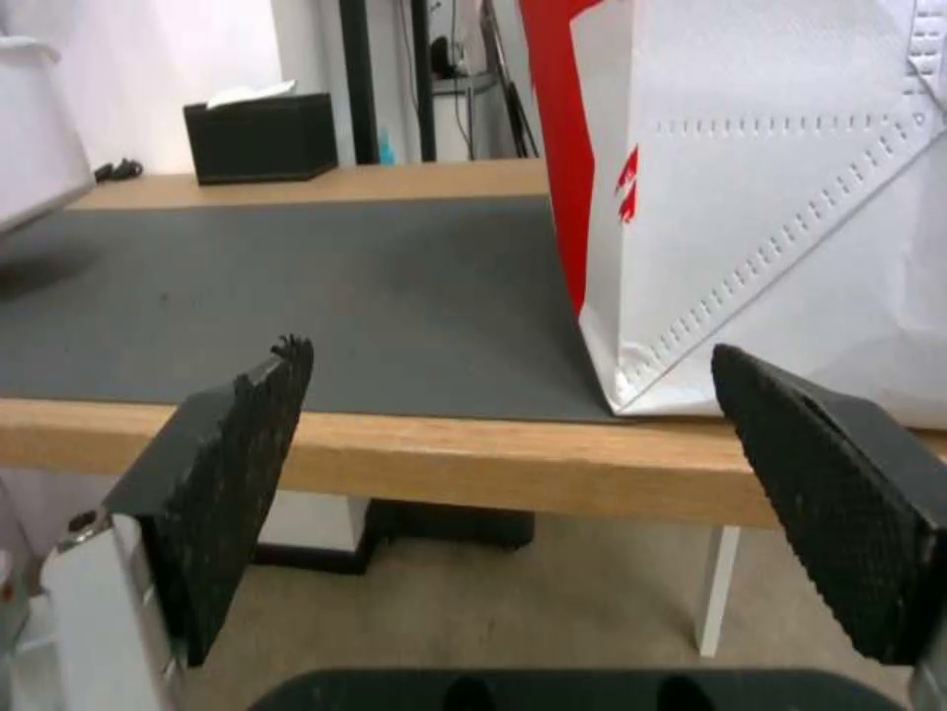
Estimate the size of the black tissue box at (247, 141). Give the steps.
True size ≈ 22.4 cm
Opposite edges: (191, 147), (333, 134)
Apparent size = √((333 − 191)² + (147 − 134)²) = 143 px
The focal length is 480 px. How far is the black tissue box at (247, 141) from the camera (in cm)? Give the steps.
Distance from the camera = focal length × true size / apparent size = 480 × 22.4 / 143 = 75.2 cm
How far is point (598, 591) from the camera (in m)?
1.119
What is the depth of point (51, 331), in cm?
37.6
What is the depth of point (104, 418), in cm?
28.6
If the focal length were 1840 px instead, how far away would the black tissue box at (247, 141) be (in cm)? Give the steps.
Distance from the camera = focal length × true size / apparent size = 1840 × 22.4 / 143 = 288.2 cm
